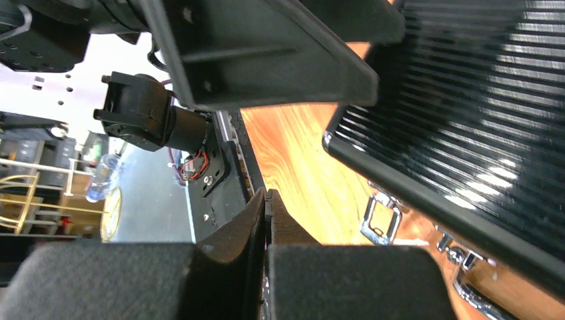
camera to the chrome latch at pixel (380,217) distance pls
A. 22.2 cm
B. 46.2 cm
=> A.
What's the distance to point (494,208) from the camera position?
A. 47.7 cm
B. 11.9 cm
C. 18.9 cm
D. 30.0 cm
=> B.
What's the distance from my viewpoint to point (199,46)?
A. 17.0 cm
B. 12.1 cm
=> B.
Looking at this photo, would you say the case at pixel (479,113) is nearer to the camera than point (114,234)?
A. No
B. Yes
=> B.
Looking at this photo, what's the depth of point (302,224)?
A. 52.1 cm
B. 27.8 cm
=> B.
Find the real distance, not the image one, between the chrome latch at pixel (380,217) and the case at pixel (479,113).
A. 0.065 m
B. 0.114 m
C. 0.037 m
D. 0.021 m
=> B.
